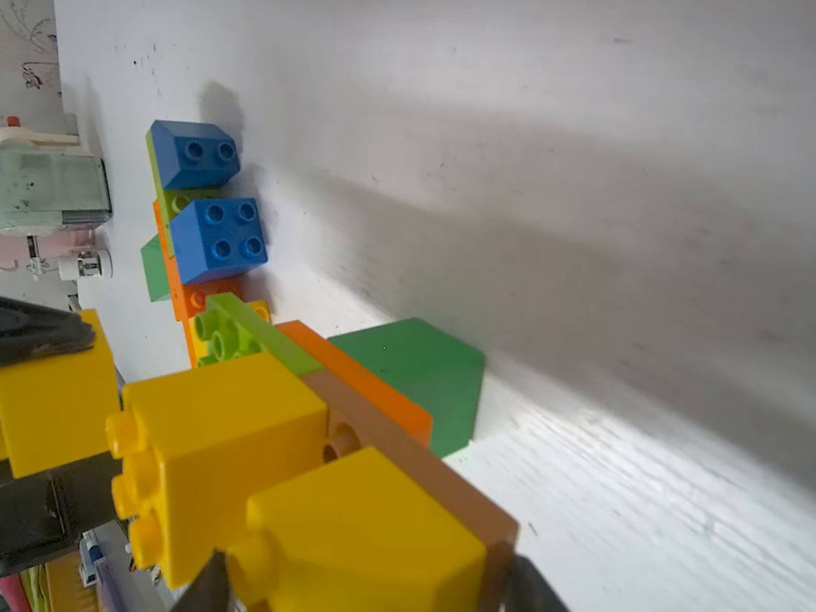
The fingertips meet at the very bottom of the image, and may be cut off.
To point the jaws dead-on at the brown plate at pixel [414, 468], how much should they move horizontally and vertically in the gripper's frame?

right by 1.0 centimeters / up by 2.3 centimeters

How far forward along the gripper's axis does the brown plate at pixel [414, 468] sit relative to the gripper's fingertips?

~0.5 centimeters

